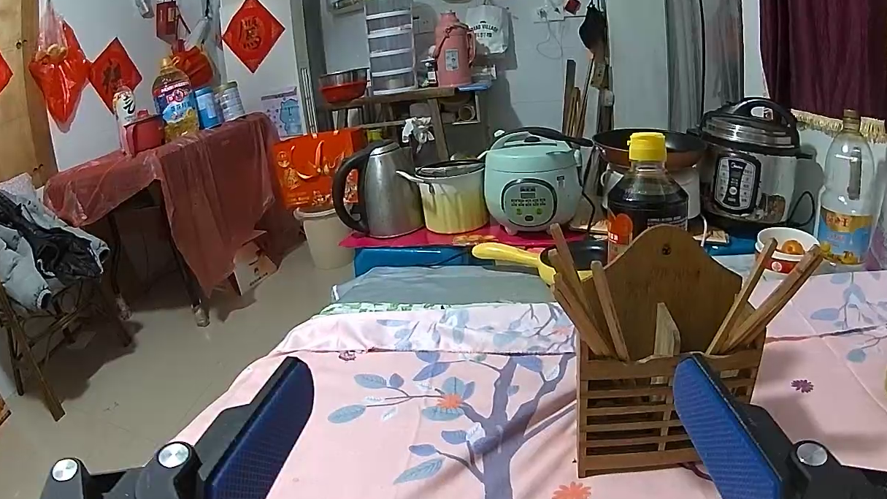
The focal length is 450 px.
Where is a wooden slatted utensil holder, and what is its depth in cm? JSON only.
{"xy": [628, 424], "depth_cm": 31.8}
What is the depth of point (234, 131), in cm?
166.5
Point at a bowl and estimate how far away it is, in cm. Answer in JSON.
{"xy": [782, 262], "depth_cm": 61.0}
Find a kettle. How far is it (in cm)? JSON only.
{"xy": [389, 210], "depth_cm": 104.3}
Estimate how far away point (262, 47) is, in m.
2.05
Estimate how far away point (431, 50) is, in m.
2.11
